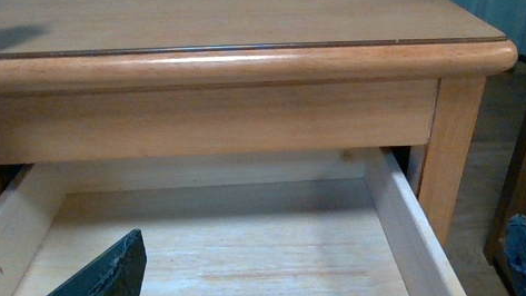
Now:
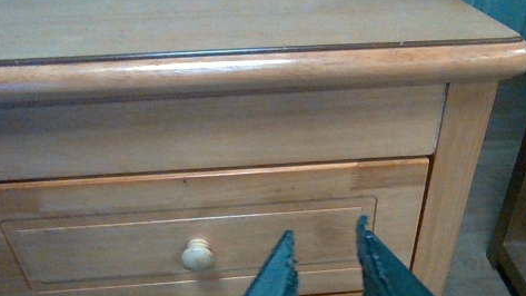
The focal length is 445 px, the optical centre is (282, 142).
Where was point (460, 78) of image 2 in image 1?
[451, 73]
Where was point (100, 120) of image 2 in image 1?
[124, 108]
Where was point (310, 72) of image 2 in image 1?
[315, 66]
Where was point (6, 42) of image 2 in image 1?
[39, 37]
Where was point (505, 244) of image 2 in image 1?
[500, 240]
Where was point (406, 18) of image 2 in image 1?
[403, 19]
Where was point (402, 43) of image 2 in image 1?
[397, 41]
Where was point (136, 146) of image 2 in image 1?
[155, 132]
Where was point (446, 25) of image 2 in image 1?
[439, 25]
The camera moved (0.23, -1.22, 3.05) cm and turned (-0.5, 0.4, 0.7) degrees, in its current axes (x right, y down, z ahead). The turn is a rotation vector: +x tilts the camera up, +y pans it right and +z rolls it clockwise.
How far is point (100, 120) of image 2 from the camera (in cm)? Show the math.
Same point in image 1: (124, 108)
Lens distortion: small
Without the rotation = (124, 108) rotated by (0.5, -0.4, -0.7) degrees = (120, 106)
Parallax in x = 120 - 100 = 20 px
Pixels from centre = 120 - 282 = -162 px
Depth = (focal length × move right - pixels from centre × move ahead) / parallax = (445 × 0.23 - (-162) × 3.05) / 20 = (102.35 - (-494.1)) / 20 = 596.45 / 20 = 29.8 cm
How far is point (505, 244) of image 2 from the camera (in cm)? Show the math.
Same point in image 1: (500, 240)
Lens distortion: small
Without the rotation = (500, 240) rotated by (0.5, -0.4, -0.7) degrees = (497, 233)
Parallax in y = 233 - 244 = -11 px
Pixels from centre = 233 - 142 = 91 px
Depth = (focal length × move down - pixels from centre × move ahead) / parallax = (445 × (-1.22) - 91 × 3.05) / (-11) = (-542.9 - 277.55) / (-11) = -820.45 / (-11) = 74.6 cm
